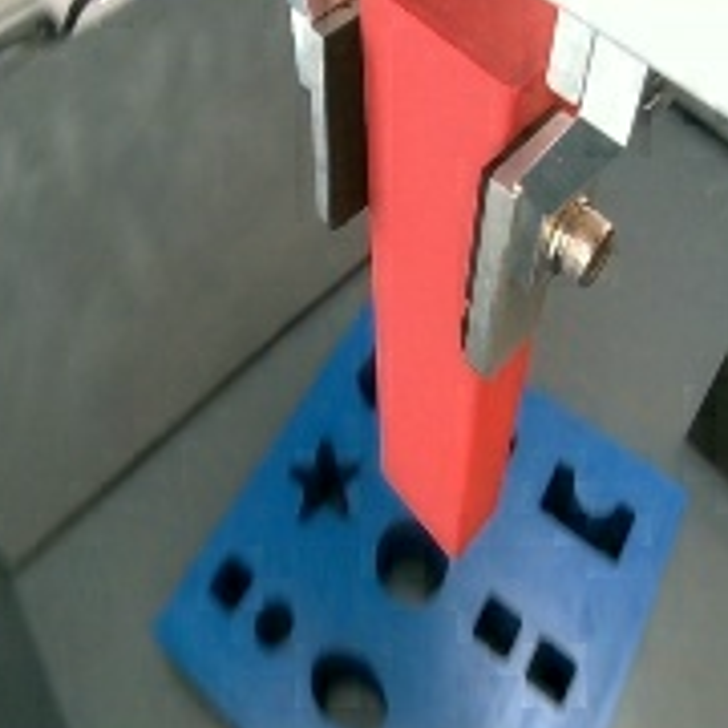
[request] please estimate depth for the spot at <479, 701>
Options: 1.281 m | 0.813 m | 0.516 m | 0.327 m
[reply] 0.327 m
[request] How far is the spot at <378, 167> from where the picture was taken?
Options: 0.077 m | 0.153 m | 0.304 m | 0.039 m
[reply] 0.153 m
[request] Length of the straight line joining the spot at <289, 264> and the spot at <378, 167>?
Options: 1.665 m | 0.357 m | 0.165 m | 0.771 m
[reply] 0.357 m
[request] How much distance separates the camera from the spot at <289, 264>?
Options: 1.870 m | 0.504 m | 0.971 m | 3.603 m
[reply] 0.504 m
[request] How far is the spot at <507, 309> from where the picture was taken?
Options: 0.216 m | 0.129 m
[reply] 0.129 m
